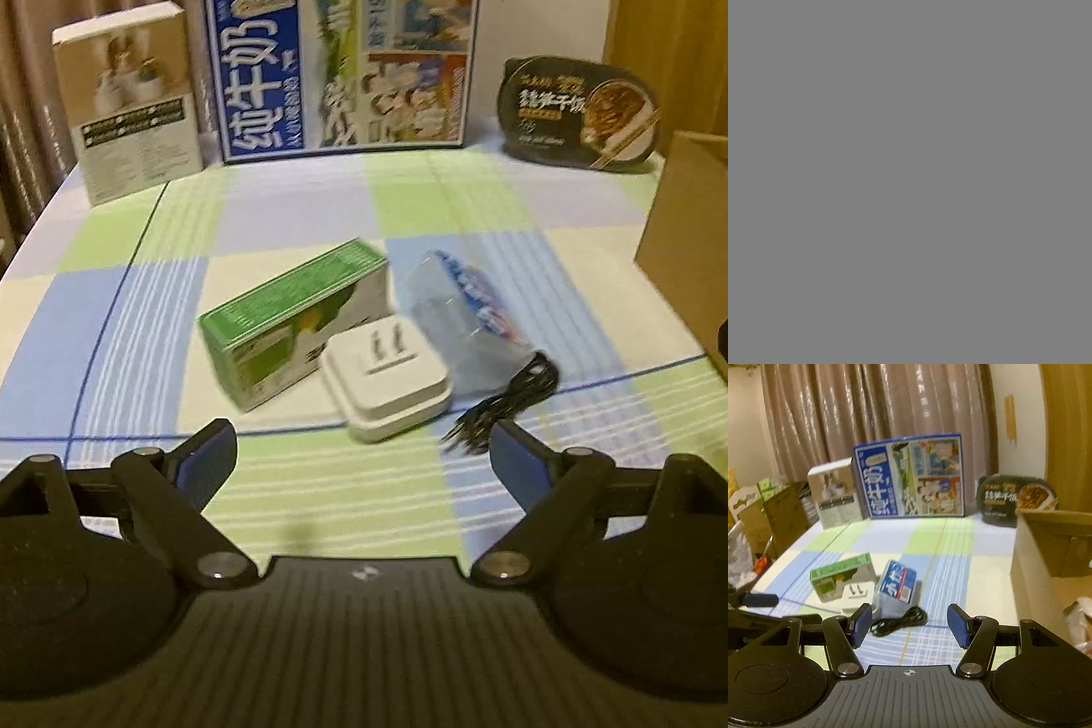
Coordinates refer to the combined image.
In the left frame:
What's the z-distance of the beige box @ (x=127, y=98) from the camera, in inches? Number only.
15.6
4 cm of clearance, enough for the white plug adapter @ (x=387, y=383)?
no
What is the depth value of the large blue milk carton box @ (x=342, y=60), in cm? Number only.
44.4
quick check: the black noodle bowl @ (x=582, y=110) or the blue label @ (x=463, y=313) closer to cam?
blue label
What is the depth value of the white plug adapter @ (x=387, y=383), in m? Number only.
0.254
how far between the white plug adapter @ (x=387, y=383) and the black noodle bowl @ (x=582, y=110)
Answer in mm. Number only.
424
